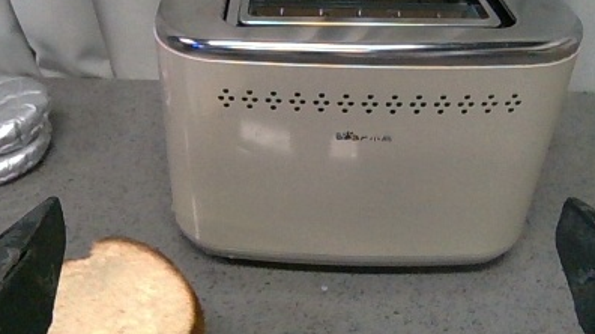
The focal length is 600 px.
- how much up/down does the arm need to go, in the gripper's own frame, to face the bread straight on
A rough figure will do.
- Down 18 centimeters
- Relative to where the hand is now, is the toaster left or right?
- Right
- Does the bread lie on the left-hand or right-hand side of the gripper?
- Left
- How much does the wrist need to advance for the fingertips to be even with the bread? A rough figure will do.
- 12 centimeters
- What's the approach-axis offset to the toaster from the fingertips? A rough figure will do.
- 21 centimeters
